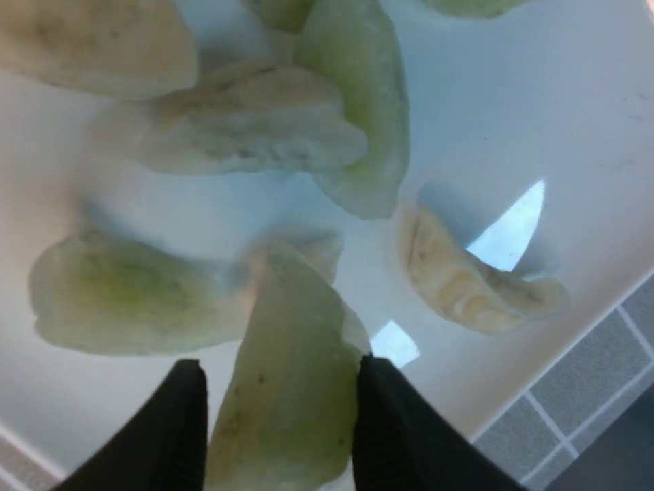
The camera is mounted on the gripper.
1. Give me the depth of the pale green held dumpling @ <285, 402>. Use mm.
I'd say 122 mm.
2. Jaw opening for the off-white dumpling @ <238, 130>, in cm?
Best guess: 2.7 cm.
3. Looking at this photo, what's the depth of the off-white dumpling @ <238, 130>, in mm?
Close to 150 mm.
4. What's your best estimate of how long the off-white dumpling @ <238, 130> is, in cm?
close to 6.3 cm
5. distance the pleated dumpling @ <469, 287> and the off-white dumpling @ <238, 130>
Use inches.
Around 3.1 in, point to point.
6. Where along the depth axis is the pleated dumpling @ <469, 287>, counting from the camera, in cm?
The camera is 17.4 cm from the pleated dumpling @ <469, 287>.
